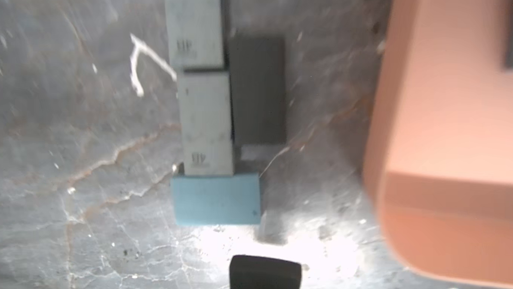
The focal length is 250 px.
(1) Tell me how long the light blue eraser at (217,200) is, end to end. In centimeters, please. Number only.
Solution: 4
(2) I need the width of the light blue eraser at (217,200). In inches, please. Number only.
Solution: 1
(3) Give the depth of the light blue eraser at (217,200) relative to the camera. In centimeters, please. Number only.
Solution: 13
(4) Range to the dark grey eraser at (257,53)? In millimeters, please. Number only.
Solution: 112
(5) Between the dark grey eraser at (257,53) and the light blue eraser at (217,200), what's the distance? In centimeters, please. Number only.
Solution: 7
